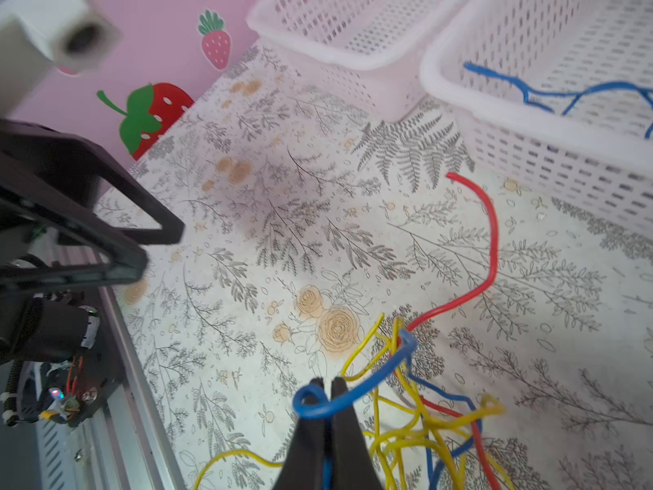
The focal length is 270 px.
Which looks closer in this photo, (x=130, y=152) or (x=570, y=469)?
(x=570, y=469)

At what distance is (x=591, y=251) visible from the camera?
0.206 meters

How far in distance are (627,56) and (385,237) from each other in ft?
0.907

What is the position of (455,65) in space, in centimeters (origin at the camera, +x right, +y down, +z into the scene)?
(10.1, -13.1, 21.0)

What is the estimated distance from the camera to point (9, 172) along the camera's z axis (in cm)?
10.8

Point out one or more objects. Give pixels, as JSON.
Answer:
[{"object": "blue cable", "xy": [299, 403]}]

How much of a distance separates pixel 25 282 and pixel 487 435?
0.268 m

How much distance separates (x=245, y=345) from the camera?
0.277 metres

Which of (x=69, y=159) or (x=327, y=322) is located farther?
(x=327, y=322)

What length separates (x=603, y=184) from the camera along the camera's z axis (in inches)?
6.69

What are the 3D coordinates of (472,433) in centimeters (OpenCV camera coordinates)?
(9.8, 11.9, 18.7)

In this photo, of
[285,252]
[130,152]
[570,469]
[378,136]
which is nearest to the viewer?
[570,469]

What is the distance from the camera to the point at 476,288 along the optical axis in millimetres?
221

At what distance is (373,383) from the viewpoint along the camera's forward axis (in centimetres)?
8.1

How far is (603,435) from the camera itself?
16.7 centimetres

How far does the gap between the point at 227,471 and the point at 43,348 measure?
24.8 cm

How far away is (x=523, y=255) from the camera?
0.726 ft

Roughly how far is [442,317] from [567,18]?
0.316 meters
